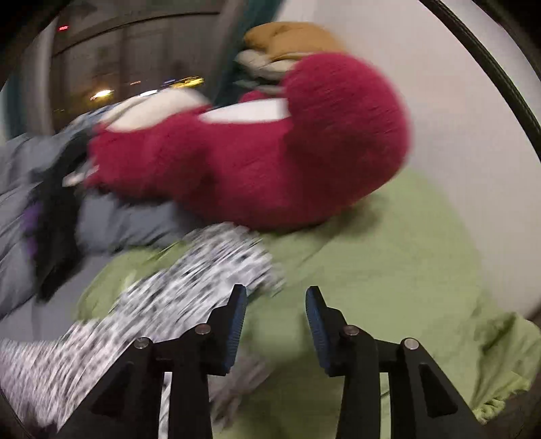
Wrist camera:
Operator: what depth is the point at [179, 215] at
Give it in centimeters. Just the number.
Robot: 38.1
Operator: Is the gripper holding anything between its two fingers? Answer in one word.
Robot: No
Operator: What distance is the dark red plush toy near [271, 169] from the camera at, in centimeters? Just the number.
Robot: 23.6
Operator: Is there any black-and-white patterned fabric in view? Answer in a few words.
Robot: Yes, there is.
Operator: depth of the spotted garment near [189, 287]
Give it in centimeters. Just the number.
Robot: 22.9
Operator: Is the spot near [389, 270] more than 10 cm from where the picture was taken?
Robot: Yep
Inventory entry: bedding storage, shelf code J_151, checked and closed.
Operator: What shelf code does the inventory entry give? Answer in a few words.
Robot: Shelf code J_151
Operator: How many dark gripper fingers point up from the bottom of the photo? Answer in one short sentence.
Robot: There are two gripper fingers.
